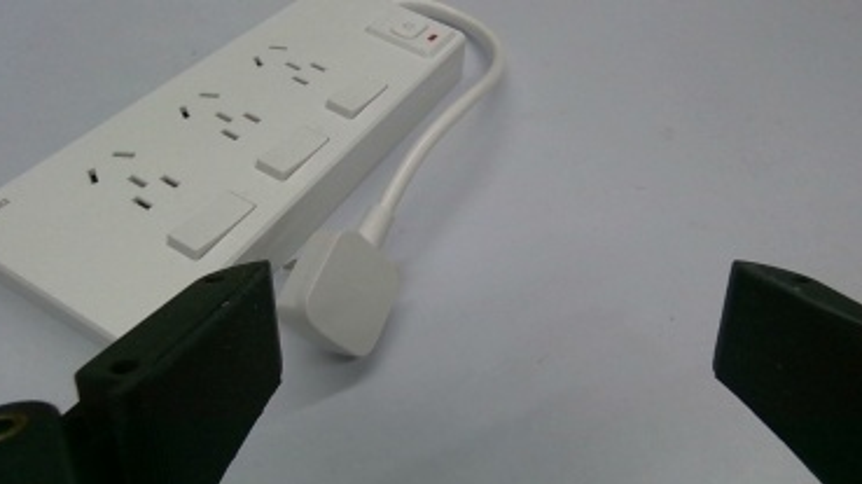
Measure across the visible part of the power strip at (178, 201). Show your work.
Real span ≈ 21.1 cm
Edges: (31, 295), (452, 29)
Apparent span = sqrt((452 - 31)^2 + (295 - 29)^2) = 498 px
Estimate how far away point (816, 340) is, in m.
0.078
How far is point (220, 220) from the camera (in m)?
0.178
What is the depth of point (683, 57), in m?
0.323
